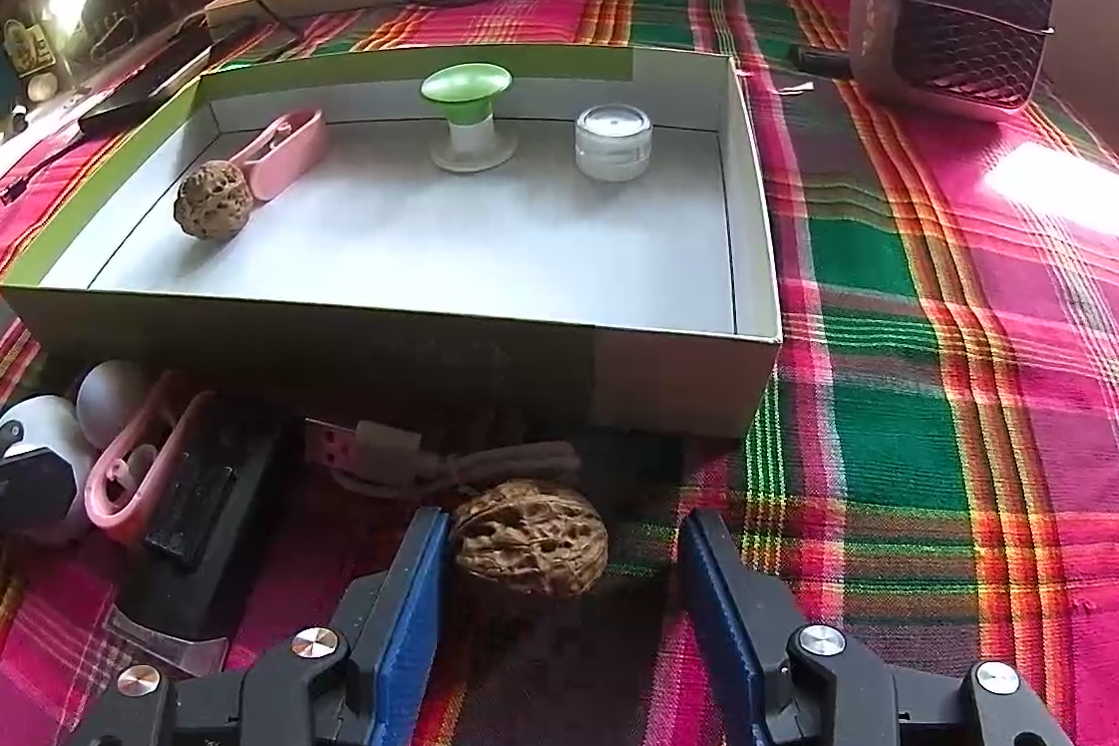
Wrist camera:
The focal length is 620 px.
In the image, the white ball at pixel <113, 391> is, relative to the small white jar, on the left.
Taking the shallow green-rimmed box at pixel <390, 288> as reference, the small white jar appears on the right side in the photo.
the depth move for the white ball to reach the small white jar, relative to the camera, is farther
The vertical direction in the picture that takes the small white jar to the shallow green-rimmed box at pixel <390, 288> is down.
